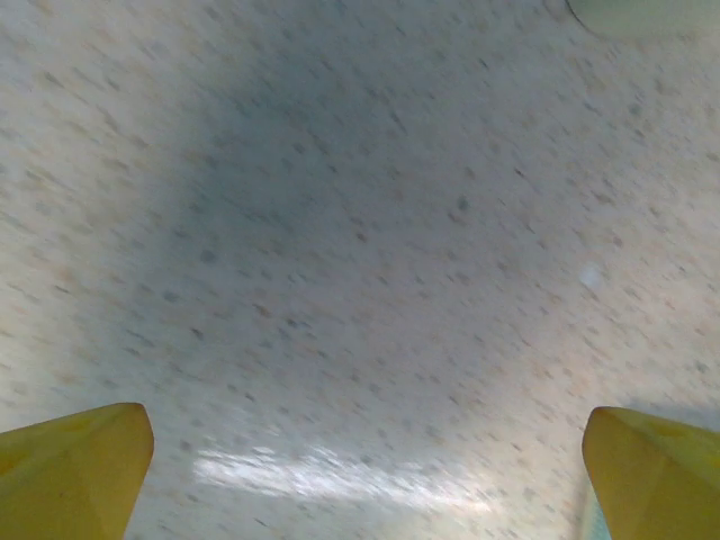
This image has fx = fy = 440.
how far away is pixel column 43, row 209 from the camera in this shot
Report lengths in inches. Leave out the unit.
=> 5.5
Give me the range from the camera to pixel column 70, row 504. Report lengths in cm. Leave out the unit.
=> 7.1
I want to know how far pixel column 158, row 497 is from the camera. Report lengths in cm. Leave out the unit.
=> 15.4
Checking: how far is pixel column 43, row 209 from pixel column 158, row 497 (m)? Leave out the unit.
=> 0.106
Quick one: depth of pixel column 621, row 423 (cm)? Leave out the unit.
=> 8.1
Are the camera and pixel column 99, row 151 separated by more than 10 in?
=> No
